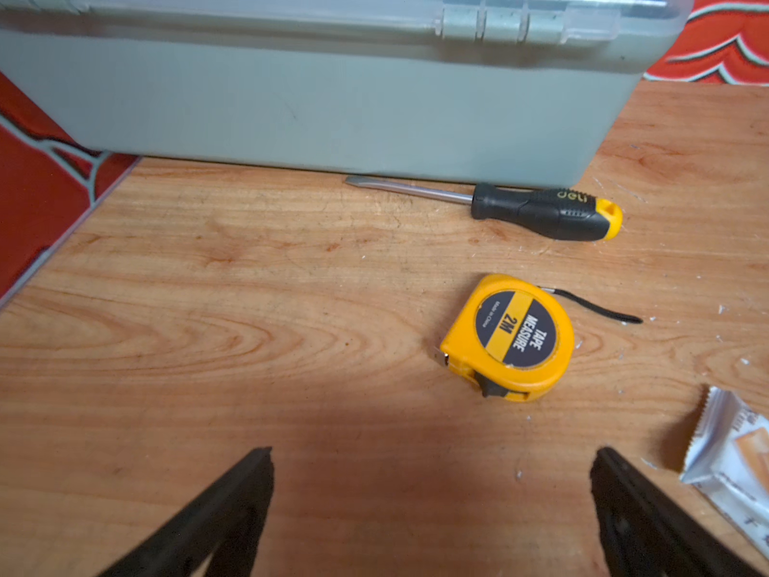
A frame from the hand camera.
The gripper is lined up with the white packet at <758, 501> once it moves 134 mm right and 47 mm down.
To center on the yellow tape measure at <508, 343>, the arm must translate right.
The gap between the jaw tips and the screwdriver is about 169 mm.
The yellow tape measure at <508, 343> lies ahead of the gripper tips, along the gripper axis, by 67 mm.
